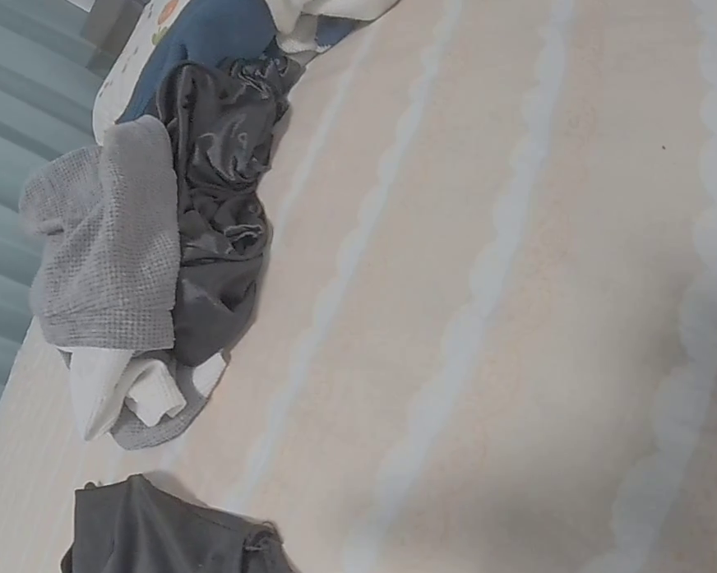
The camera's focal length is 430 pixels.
Q: distance from camera to the spot at pixel <179, 419>, in cm?
A: 23.3 cm
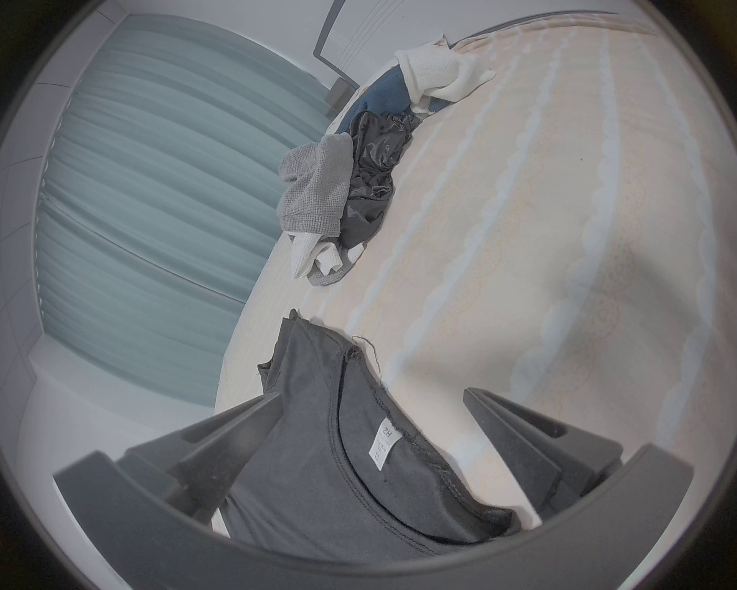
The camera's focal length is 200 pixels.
Q: distance from camera to the spot at pixel <424, 215>, in cm?
A: 18.8 cm
